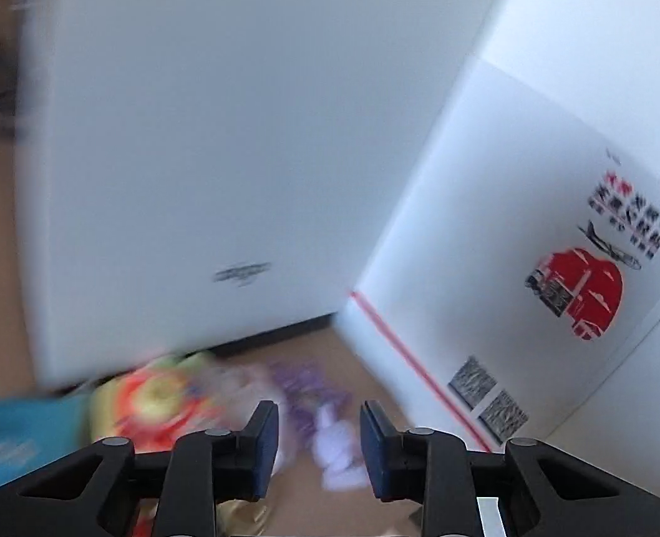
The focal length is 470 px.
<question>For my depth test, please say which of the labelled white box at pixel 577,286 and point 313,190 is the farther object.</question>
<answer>point 313,190</answer>
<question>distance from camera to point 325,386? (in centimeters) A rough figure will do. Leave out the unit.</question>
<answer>29</answer>
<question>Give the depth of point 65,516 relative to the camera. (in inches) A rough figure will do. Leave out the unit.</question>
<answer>2</answer>
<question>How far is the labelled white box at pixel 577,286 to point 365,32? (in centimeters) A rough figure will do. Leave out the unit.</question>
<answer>15</answer>
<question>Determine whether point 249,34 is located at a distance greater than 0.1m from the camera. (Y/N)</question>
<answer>Y</answer>
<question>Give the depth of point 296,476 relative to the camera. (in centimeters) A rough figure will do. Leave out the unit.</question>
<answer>24</answer>
